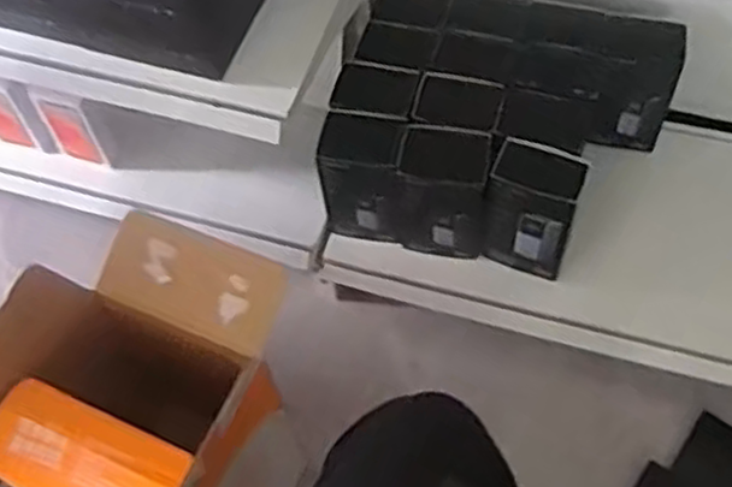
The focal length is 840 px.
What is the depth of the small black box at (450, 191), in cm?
103.5
